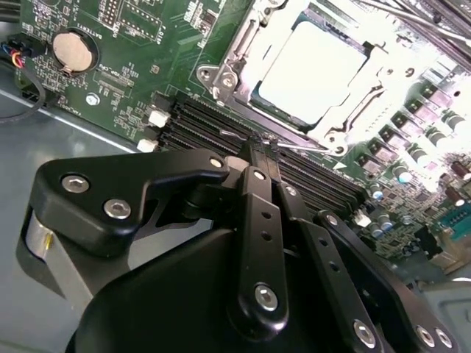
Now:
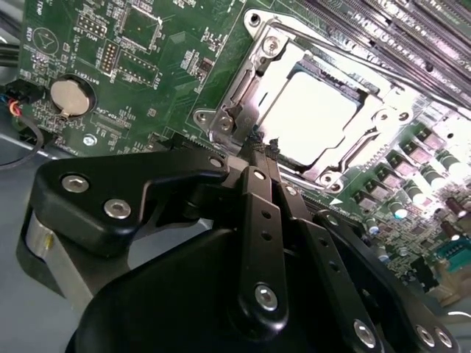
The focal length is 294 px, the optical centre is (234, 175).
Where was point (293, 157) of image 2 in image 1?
[297, 115]
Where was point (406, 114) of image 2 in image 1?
[412, 70]
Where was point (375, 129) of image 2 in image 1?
[381, 86]
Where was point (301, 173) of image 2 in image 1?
[305, 134]
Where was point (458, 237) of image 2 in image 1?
[462, 202]
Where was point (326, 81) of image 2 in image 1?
[331, 32]
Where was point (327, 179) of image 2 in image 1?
[331, 139]
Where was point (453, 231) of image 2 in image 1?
[458, 196]
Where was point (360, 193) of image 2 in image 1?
[365, 156]
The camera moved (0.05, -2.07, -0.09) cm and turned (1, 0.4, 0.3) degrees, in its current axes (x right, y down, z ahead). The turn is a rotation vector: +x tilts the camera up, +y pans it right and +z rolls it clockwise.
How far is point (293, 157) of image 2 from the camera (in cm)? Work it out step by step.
In image 1: (297, 115)
Lens distortion: small
Without the rotation = (297, 115) rotated by (-1, -0.4, -0.3) degrees = (294, 120)
Shift in y = 120 − 157 = -37 px
Pixels from centre = 120 − 175 = -55 px
Depth = (focal length × move down − pixels from centre × move ahead) / shift = (294 × (-2.07) − (-55) × (-0.09)) / (-37) = (-608.58 − 4.95) / (-37) = -613.53 / (-37) = 16.6 cm
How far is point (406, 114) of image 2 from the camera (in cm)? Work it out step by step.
In image 1: (412, 70)
Lens distortion: small
Without the rotation = (412, 70) rotated by (-1, -0.4, -0.3) degrees = (408, 75)
Shift in y = 75 − 114 = -39 px
Pixels from centre = 75 − 175 = -100 px
Depth = (focal length × move down − pixels from centre × move ahead) / shift = (294 × (-2.07) − (-100) × (-0.09)) / (-39) = (-608.58 − 9) / (-39) = -617.58 / (-39) = 15.8 cm
